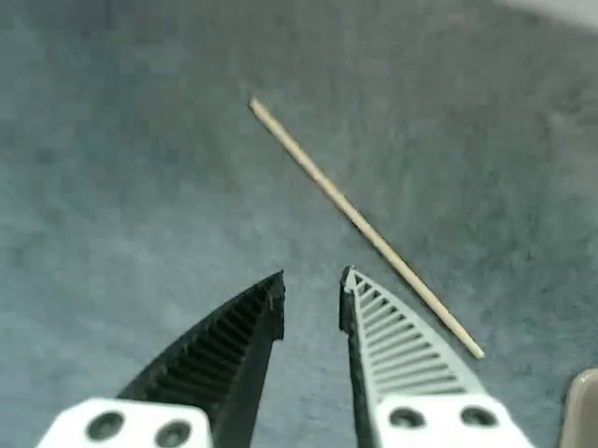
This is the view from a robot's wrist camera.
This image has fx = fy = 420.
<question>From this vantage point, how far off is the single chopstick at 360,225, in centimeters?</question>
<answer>23.7 cm</answer>
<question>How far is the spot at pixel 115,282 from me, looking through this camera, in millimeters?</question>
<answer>227 mm</answer>
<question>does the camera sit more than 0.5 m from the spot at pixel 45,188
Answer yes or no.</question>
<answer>no</answer>
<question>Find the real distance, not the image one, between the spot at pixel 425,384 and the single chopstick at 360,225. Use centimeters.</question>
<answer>15.6 cm</answer>
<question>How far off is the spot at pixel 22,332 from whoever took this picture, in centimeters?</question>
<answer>21.9 cm</answer>
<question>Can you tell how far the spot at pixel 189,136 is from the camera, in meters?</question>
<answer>0.254 m</answer>
